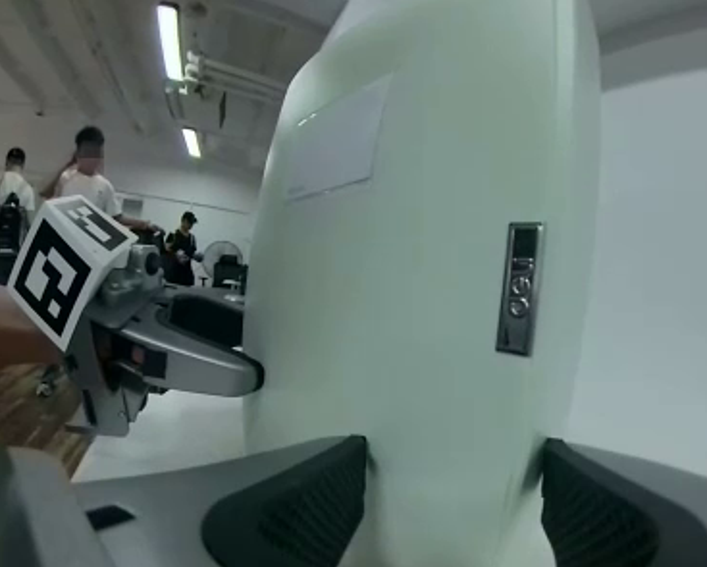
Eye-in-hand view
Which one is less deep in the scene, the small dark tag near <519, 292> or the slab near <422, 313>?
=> The small dark tag.
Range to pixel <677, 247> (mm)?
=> About 233 mm.
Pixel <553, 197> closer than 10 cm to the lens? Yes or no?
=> Yes.
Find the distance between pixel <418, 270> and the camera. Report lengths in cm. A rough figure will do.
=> About 10 cm.
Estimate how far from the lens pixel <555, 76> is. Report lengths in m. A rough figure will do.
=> About 0.06 m.
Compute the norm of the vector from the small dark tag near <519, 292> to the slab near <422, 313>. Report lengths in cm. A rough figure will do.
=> About 3 cm.
